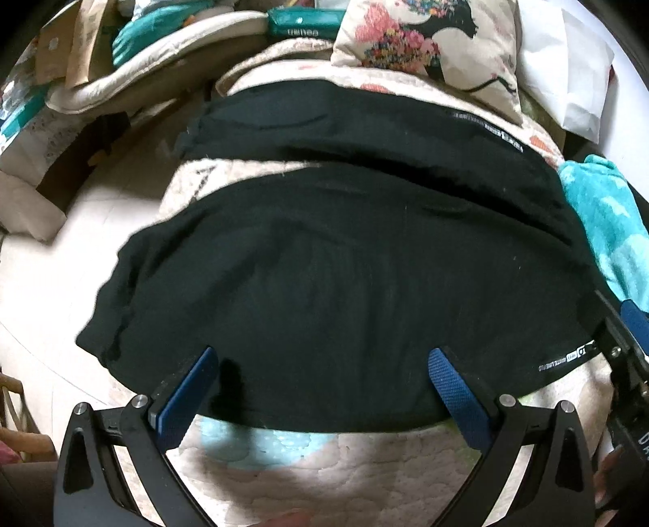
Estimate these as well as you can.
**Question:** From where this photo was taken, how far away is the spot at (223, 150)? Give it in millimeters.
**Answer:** 196 millimeters.

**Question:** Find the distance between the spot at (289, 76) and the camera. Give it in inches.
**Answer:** 11.2 inches.

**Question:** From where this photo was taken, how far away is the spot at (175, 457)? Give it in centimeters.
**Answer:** 9.4 centimeters.

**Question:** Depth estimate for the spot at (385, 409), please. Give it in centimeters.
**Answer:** 11.5 centimeters.

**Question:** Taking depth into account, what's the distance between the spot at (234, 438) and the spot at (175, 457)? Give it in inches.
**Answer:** 1.7 inches.

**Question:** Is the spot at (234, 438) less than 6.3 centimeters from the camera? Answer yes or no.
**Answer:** No.

